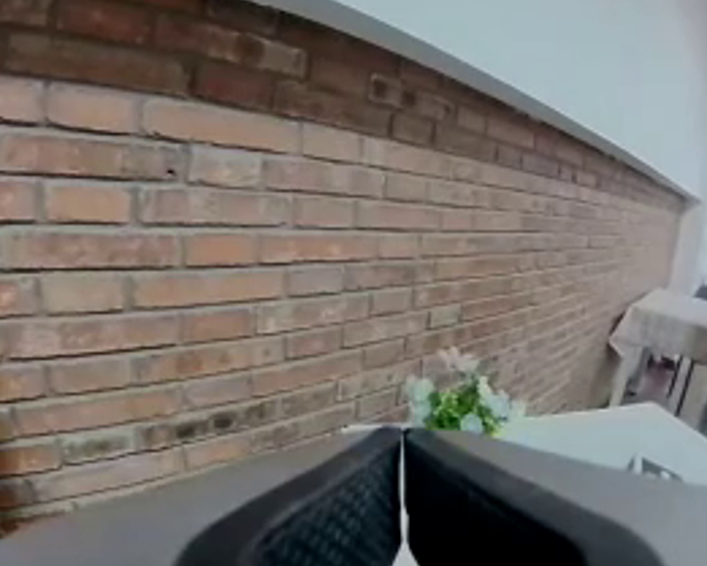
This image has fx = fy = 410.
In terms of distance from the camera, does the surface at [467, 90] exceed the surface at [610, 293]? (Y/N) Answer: N
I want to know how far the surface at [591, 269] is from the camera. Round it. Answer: 154 centimetres
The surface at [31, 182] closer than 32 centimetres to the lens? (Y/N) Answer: N
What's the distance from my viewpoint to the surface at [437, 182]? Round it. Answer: 85 centimetres
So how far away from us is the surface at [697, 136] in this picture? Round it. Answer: 204 centimetres
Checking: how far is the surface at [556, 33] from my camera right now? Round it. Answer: 76 centimetres
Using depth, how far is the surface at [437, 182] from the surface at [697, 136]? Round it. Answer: 248 centimetres
